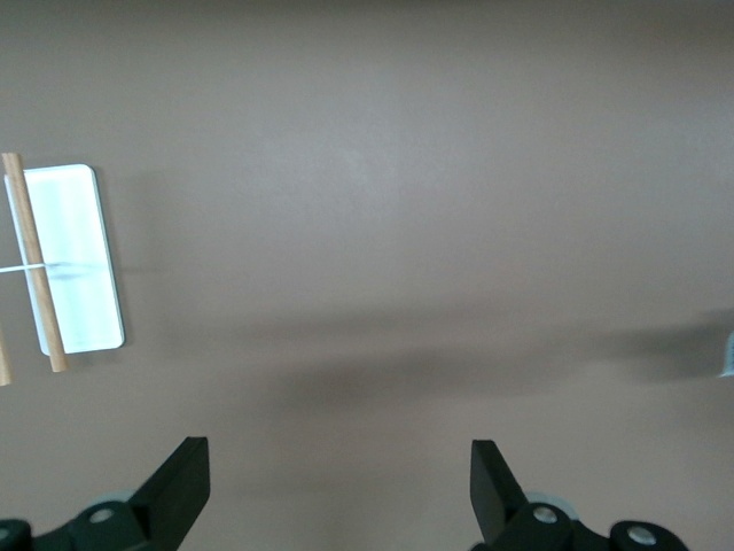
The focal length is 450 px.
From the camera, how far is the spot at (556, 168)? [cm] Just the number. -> 58.3
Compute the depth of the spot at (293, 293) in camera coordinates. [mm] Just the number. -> 591
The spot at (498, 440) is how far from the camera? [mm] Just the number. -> 632
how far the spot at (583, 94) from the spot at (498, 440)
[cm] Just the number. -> 48.1
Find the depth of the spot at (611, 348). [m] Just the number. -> 0.620
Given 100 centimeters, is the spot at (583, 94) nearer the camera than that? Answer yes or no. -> Yes
